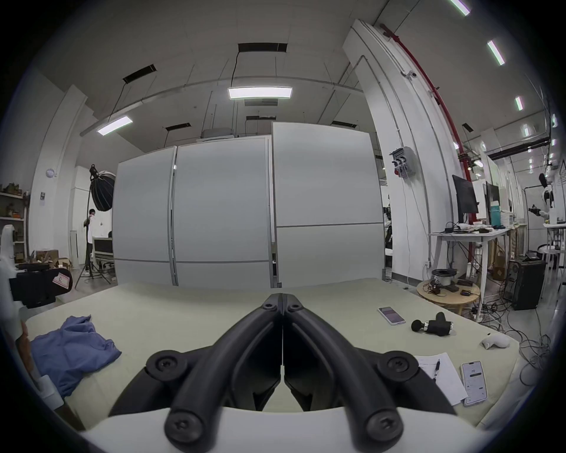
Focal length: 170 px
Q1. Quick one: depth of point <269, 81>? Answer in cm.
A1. Its depth is about 297.8 centimetres.

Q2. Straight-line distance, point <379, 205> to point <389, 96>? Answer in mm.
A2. Approximately 1947 millimetres.

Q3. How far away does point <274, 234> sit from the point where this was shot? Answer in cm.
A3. It's 152.9 centimetres away.

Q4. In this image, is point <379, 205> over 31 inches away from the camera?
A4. Yes

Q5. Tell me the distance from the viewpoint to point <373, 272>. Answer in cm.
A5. That's 160.8 centimetres.

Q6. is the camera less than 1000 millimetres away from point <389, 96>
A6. No

